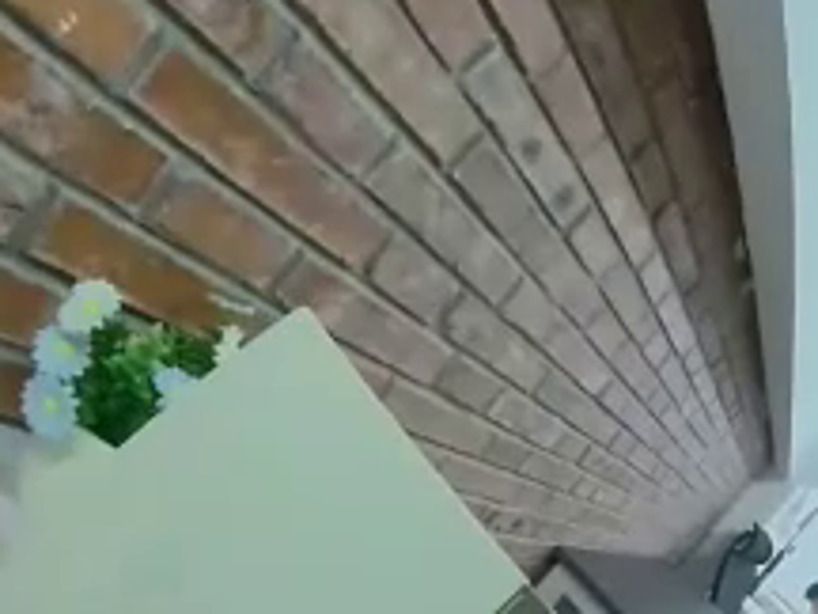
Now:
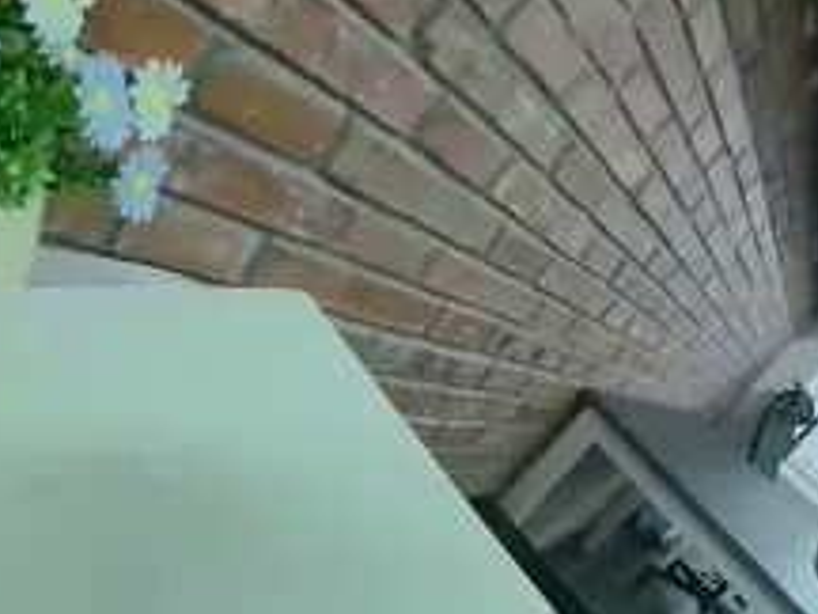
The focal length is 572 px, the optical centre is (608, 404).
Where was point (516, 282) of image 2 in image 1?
[503, 472]
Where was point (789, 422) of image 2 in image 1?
[749, 561]
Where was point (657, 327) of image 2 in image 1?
[619, 492]
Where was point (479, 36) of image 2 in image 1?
[484, 314]
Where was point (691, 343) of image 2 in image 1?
[651, 500]
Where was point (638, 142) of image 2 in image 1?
[601, 361]
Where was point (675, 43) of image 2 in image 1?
[629, 290]
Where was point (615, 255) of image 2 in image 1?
[582, 443]
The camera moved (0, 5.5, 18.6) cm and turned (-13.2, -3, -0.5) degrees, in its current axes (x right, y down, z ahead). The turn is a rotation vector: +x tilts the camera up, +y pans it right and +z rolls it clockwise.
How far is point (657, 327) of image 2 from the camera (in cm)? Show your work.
Same point in image 1: (619, 492)
Lens distortion: small
Corrected for the turn = (619, 492) rotated by (13.2, 3, 0.5) degrees = (649, 360)
Parallax in y = 360 − 327 = 33 px
Pixels from centre = 360 − 404 = -44 px
Depth = (focal length × move down − pixels from centre × move ahead) ÷ parallax = (572 × 5.5 − (-44) × 18.6) ÷ 33 = (3146 − (-818.4)) ÷ 33 = 3964.4 ÷ 33 = 120.1 cm
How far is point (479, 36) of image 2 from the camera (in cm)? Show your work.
Same point in image 1: (484, 314)
Lens distortion: too large to triangulate
Depth ≈ 41.7 cm
